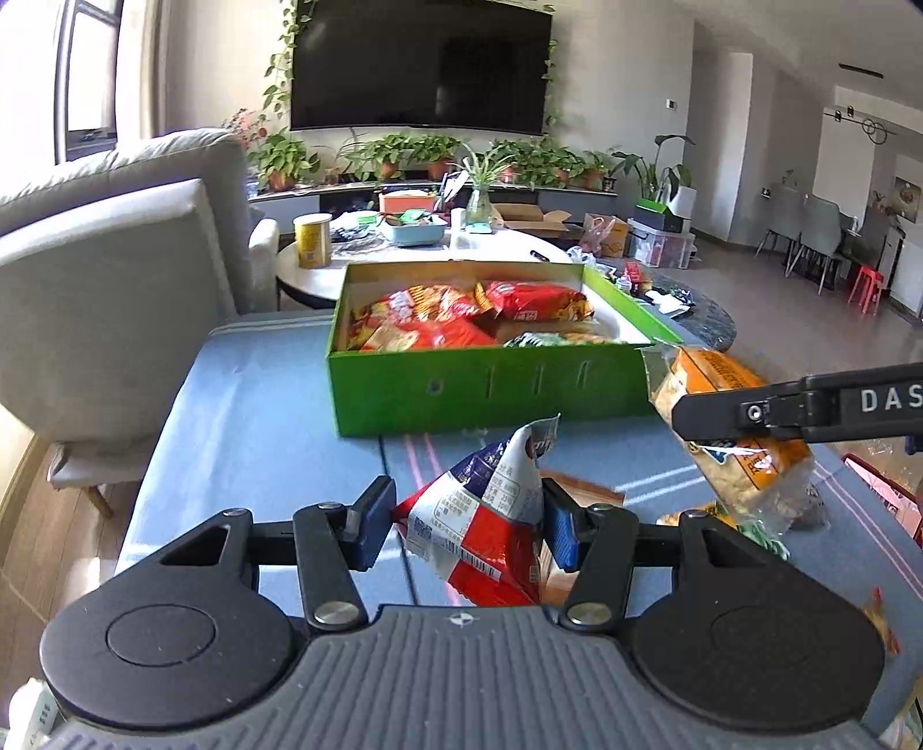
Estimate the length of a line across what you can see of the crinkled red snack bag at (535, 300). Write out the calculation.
Real size ≈ 10.0 cm
Opposite edges: (488, 300), (587, 302)
Size in the image = √((587 − 488)² + (302 − 300)²) = 99 px
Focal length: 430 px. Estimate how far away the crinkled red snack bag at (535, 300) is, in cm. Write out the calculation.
Depth = focal length × real size / size in the image = 430 × 10.0 / 99 = 43.4 cm
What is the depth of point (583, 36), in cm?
219.0
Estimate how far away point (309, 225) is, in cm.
87.9
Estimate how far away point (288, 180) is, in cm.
203.5
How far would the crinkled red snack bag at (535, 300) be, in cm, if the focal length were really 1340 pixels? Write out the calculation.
Depth = focal length × real size / size in the image = 1340 × 10.0 / 99 = 135.4 cm
